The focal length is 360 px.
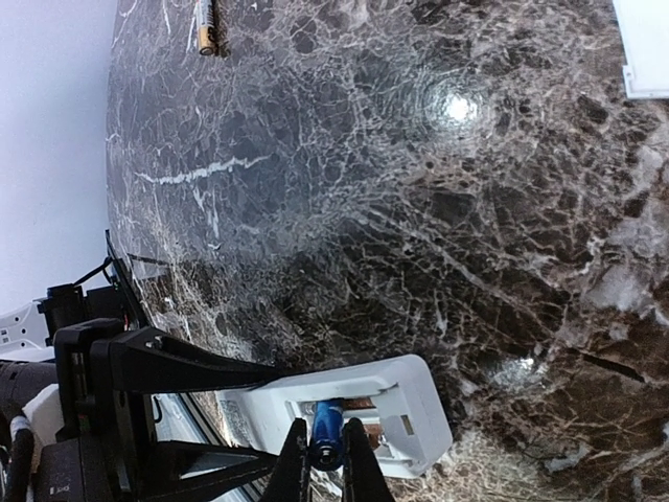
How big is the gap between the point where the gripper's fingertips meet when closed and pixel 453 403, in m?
0.040

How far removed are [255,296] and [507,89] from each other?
0.484ft

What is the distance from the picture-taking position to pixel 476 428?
94mm

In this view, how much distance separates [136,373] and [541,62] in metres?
0.170

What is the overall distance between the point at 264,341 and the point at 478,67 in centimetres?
15.6

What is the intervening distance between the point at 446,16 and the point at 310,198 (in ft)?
0.265

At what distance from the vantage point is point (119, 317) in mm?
471

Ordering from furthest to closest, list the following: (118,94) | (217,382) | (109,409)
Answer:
1. (118,94)
2. (217,382)
3. (109,409)

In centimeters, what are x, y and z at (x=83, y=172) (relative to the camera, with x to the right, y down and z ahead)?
(-44.2, -14.6, 54.2)

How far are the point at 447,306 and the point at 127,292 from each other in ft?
1.640

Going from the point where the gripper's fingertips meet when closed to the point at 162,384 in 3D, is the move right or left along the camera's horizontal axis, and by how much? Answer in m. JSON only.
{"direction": "left", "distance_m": 0.068}

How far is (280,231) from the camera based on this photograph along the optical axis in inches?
6.06

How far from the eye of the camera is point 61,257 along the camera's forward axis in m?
0.580

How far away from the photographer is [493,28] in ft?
0.233

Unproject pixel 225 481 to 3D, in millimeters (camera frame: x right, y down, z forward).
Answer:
(-48, 110, 144)

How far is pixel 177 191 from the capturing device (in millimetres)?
249

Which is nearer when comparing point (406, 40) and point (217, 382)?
point (406, 40)

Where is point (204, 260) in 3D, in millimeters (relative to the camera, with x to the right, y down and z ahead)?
(-79, 6, 225)

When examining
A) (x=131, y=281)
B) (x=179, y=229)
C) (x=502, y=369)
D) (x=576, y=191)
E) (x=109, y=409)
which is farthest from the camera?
(x=131, y=281)

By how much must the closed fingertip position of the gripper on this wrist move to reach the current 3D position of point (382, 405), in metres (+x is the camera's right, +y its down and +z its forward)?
(0.017, -0.006, 0.006)

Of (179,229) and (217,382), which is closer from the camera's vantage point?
(217,382)

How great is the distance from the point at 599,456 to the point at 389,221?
93 millimetres

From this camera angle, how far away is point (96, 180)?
565 millimetres

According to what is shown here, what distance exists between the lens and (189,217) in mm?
236

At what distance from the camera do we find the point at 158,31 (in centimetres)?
25.6

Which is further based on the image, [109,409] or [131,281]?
[131,281]

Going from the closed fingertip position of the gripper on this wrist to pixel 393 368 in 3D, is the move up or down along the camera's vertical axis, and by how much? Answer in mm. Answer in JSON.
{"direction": "up", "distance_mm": 18}
